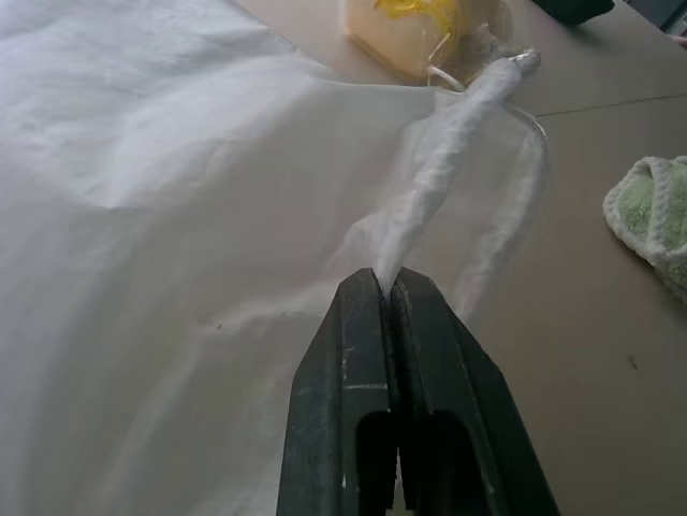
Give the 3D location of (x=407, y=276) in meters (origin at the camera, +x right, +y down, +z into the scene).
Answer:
(0.012, 0.003, 0.082)

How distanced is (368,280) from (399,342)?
1.7 cm

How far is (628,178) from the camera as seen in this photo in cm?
34.3

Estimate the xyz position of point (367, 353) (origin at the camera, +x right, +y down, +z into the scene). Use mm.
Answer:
(4, 14, 65)

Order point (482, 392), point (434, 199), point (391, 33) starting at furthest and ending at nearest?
point (391, 33), point (434, 199), point (482, 392)

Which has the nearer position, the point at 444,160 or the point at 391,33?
the point at 444,160

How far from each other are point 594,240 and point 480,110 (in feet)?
0.832

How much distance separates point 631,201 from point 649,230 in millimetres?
31

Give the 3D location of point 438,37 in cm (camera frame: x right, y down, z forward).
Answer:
(7.4, -17.3, 32.7)

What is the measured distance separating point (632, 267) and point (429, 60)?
8.52 inches

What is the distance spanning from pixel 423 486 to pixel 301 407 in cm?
2.1

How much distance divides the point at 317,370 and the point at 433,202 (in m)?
0.045

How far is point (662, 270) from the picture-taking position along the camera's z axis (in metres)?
0.286

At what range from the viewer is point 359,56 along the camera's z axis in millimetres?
354

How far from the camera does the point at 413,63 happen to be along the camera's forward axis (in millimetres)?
343

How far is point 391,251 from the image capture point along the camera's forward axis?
85mm

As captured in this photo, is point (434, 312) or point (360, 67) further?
point (360, 67)

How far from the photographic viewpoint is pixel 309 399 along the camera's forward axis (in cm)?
6.1

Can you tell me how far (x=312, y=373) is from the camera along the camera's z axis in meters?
0.064

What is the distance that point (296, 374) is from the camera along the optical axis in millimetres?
65

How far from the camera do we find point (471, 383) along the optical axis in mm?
61

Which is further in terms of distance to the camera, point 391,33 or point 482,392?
point 391,33

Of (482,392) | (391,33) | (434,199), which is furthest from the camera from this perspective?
(391,33)
